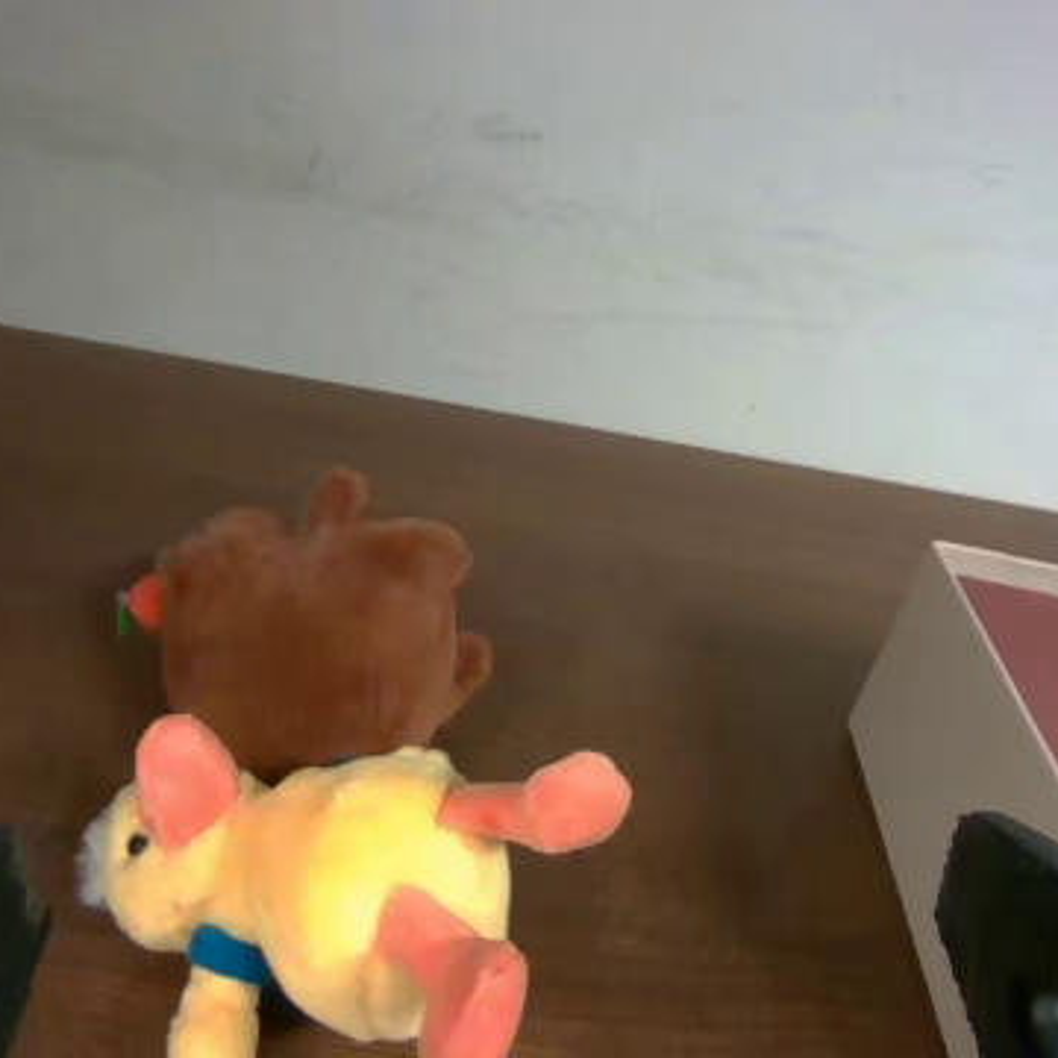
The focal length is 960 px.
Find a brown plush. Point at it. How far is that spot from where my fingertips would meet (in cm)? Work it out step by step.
Where the fingertips would meet: pixel (489, 868), depth ≈ 9.5 cm
Brown plush: pixel (324, 665), depth ≈ 28.9 cm
Ahead = object depth − fingertip depth = 28.9 − 9.5 = 19.4 cm
Right of the fingertips ≈ -5.2 cm
Down from the fingertips ≈ 0.7 cm
Total distance = √(ahead² + right² + down²) = √(19.4² + (-5.2)² + 0.7²) = 20.1 cm
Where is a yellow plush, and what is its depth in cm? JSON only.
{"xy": [324, 883], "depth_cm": 21.9}
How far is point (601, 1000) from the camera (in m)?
0.275
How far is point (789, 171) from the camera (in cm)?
54.6
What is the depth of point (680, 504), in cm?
55.6
